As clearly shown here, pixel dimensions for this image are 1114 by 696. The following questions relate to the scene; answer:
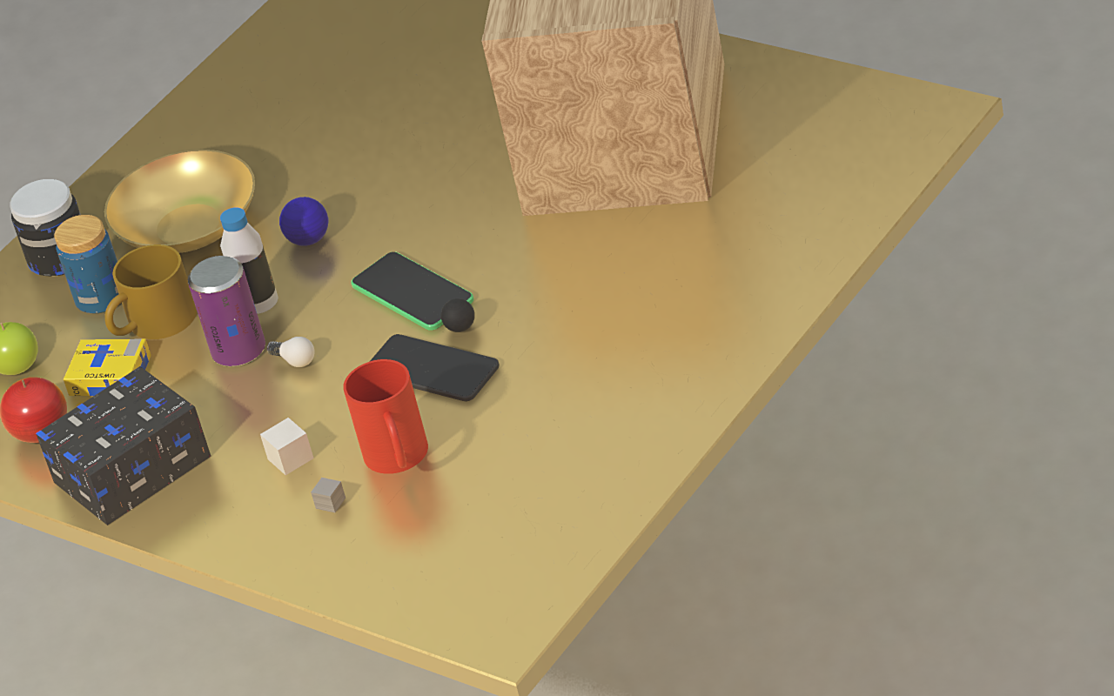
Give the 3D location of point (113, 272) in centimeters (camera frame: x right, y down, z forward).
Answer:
(-52.9, -9.0, 418.0)

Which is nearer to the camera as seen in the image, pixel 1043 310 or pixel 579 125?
pixel 579 125

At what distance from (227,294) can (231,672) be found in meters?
0.87

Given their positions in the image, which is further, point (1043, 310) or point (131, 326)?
point (1043, 310)

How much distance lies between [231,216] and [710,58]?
2.060 ft

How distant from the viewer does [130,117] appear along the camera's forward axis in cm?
582.4

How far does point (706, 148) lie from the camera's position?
165.48 inches

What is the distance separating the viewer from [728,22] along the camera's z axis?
5.73 m

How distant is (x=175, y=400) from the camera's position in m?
3.98

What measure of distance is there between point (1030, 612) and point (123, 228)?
50.40 inches

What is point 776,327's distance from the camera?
400.7 cm

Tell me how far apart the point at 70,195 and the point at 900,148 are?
1013 millimetres

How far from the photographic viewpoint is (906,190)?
13.637 ft

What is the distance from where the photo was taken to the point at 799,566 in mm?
4726

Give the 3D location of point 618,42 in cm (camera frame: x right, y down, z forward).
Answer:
(7.1, -35.5, 406.8)

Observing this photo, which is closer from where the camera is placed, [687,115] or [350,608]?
[350,608]

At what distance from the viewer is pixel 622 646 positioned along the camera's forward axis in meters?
4.67
